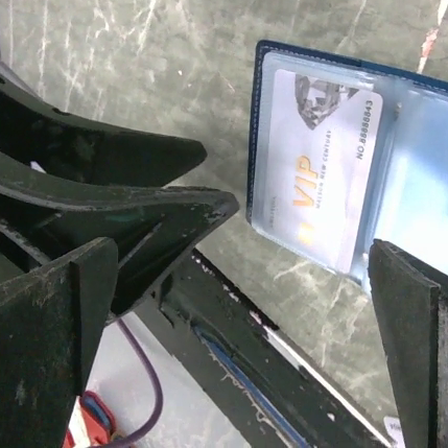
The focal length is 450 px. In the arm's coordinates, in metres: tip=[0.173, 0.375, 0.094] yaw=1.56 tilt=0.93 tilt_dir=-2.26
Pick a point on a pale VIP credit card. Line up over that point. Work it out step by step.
Pale VIP credit card: pixel (327, 113)
Where the gripper would land: (364, 201)
Gap right in the picture ~ -0.019 m
Gap up in the picture ~ 0.036 m
Picture right, in the arm's axes = (cos(yaw), sin(yaw)) = (cos(1.56), sin(1.56)) = (0.011, 1.000)
Picture up, in the arm's axes = (-sin(yaw), cos(yaw)) = (-1.000, 0.011)
Move = gap right * picture right + gap up * picture up = -0.019 * (0.011, 1.000) + 0.036 * (-1.000, 0.011) = (-0.036, -0.019) m
Target = tip + move = (0.173, 0.375) + (-0.036, -0.019) = (0.137, 0.356) m
Length of the move = sqrt((-0.036)**2 + (-0.019)**2) = 0.041 m
Already lined up (within 0.02 m)? 0.041 >= 0.02, so no
